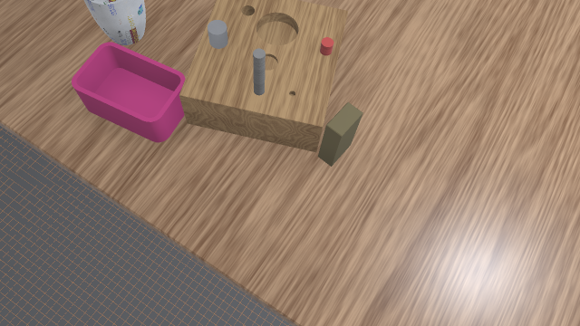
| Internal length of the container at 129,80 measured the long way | 11 centimetres |
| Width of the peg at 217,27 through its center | 2 centimetres |
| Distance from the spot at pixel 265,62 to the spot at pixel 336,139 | 11 centimetres |
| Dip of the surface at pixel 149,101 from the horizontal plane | 0 deg |
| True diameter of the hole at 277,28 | 5 centimetres |
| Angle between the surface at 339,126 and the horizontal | 1 deg |
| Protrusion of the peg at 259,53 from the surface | 7 centimetres |
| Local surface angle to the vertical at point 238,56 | 90 deg |
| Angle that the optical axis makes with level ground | 65 deg |
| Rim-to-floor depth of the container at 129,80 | 4 centimetres |
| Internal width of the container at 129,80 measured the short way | 7 centimetres |
